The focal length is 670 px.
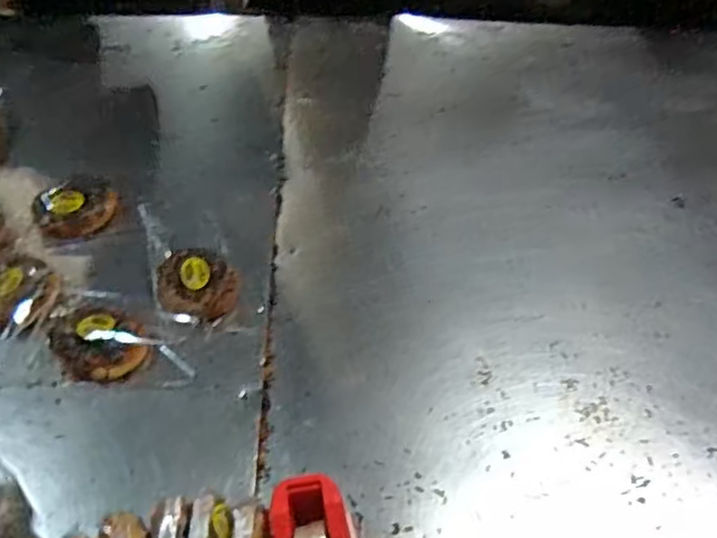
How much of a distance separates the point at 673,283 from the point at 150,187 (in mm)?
707

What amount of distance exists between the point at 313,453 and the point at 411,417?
0.111 m

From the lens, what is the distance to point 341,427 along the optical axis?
2.343ft

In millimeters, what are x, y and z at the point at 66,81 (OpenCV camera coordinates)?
(-470, -302, 1071)

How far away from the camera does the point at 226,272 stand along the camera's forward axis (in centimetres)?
80.1

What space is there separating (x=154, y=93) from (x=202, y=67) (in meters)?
0.107

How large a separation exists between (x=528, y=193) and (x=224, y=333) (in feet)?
1.513

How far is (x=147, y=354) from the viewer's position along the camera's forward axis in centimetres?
75.5

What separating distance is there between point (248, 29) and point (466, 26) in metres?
0.410

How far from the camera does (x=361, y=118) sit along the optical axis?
3.454ft

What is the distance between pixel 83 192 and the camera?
0.876 metres

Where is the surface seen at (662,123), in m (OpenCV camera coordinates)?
(0.493, -0.236, 1.080)

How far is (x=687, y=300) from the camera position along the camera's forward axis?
0.833 m

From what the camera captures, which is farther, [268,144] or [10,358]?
[268,144]

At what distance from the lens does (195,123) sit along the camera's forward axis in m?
1.031

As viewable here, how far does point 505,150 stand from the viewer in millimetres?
987

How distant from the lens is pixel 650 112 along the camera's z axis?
3.567 feet

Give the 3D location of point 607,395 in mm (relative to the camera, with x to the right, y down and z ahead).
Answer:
(277, 141, 743)

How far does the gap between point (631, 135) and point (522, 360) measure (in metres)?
0.486

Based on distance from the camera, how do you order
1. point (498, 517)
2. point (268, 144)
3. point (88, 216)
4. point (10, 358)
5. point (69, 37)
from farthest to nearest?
point (69, 37)
point (268, 144)
point (88, 216)
point (10, 358)
point (498, 517)

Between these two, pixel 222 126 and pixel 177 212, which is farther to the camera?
pixel 222 126

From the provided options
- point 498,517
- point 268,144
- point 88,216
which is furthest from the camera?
point 268,144
